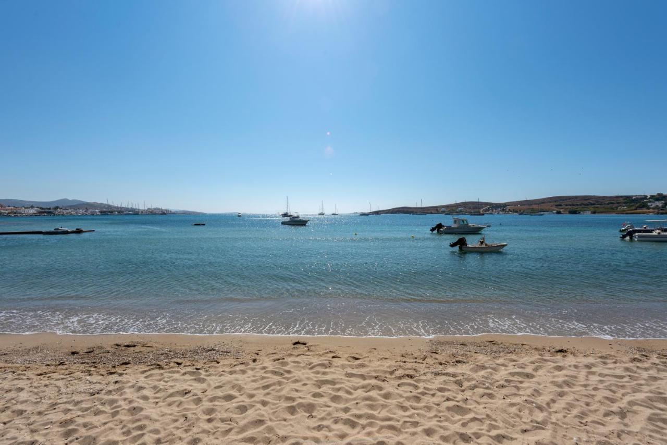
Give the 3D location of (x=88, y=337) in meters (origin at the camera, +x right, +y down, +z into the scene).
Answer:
(-7.95, 3.74, 9.48)

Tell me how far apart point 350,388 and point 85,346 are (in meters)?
8.23

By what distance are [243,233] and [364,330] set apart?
204 feet

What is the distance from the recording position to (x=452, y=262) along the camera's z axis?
2459 cm

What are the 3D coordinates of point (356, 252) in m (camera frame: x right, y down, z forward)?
(2.51, 3.32, 32.47)

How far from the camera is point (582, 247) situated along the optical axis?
3366 cm

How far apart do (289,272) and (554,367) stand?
52.0 feet

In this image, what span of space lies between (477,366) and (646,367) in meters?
3.94

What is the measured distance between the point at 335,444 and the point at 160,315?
33.9ft

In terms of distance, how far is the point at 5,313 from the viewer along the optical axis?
1194cm

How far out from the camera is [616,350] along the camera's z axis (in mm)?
8227

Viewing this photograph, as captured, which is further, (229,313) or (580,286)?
(580,286)

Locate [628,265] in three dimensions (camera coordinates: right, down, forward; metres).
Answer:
(21.96, 3.20, 21.77)

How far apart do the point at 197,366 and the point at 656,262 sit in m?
32.8

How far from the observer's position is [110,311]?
40.4 ft

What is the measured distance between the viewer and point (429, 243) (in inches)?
1687

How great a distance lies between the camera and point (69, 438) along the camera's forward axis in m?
4.48

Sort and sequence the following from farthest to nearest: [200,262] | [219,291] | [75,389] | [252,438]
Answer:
[200,262]
[219,291]
[75,389]
[252,438]

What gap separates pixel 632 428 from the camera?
4707 millimetres

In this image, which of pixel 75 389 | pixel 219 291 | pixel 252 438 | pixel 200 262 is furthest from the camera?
pixel 200 262

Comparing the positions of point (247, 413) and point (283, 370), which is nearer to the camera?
point (247, 413)

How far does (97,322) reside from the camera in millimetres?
10977
